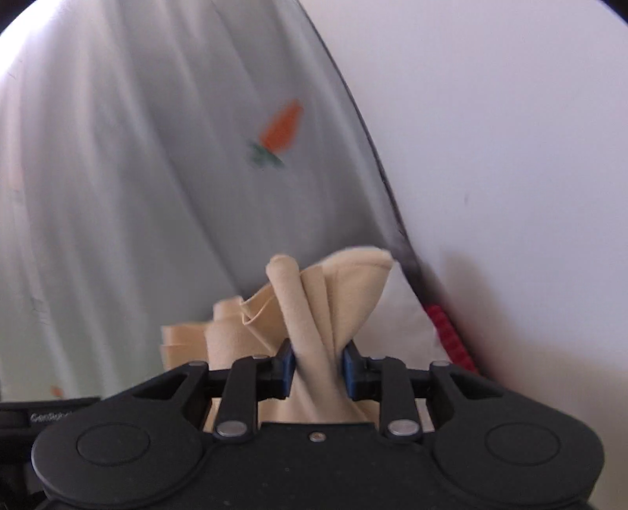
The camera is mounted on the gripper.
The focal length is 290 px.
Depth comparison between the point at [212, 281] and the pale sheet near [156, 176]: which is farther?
the point at [212, 281]
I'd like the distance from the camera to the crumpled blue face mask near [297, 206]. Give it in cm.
No crumpled blue face mask in view, so I can't say.
